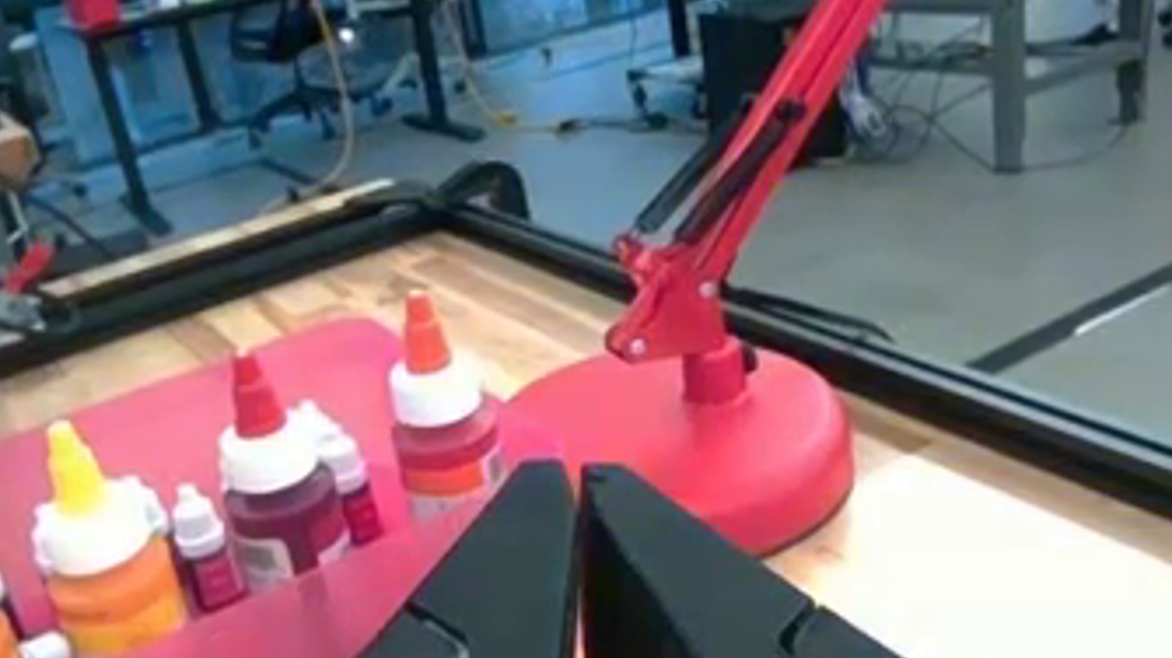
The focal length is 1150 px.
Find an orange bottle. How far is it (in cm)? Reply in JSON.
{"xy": [113, 579], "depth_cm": 34.2}
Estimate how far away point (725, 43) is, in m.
3.56
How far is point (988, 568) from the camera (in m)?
0.38
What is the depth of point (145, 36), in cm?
391.2
